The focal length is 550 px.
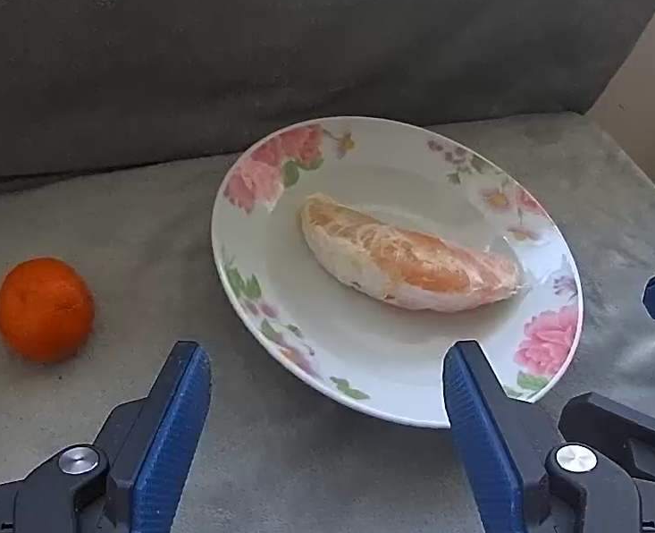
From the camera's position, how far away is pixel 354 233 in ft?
0.807

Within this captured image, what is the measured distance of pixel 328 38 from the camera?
0.275 meters

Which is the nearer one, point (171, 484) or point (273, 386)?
point (171, 484)

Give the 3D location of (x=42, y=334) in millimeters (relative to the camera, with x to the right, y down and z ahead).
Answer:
(-105, 27, 184)

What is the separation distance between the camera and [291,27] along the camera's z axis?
260mm

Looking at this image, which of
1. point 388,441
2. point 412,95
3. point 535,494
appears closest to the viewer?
point 535,494

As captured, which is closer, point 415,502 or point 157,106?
point 415,502

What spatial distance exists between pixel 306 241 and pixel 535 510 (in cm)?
19.9

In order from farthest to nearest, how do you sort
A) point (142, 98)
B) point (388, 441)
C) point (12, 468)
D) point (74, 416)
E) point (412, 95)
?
point (412, 95) > point (142, 98) > point (388, 441) > point (74, 416) > point (12, 468)

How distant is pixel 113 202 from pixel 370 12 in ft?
0.550

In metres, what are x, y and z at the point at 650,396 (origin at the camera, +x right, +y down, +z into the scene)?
(0.171, 0.073, 0.252)

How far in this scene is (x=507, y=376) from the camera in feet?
0.726

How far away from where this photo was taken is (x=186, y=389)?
104 millimetres

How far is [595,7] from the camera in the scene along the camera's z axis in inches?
13.03

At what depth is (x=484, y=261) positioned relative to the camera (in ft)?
0.850

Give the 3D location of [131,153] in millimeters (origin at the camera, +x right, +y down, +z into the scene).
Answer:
(-103, -58, 271)

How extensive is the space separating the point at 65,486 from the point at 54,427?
132 mm

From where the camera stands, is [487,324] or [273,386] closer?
[273,386]

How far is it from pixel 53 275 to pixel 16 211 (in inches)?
3.05

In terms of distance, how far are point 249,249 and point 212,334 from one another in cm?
4.0

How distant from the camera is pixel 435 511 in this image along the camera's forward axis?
0.650 feet

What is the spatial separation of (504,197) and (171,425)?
0.799ft

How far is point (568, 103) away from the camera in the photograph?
420mm
